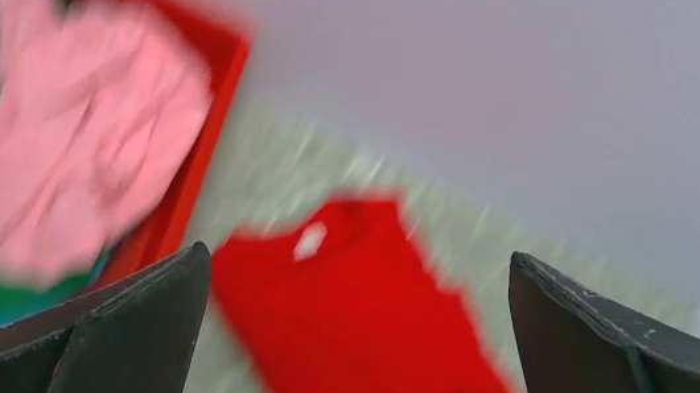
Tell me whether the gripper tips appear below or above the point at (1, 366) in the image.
Above

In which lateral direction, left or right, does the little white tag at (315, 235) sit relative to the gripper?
Left

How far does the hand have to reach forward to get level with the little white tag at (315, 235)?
About 25.2 cm

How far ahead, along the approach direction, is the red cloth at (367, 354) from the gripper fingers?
About 13.4 cm

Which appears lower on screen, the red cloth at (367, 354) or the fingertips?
The red cloth at (367, 354)

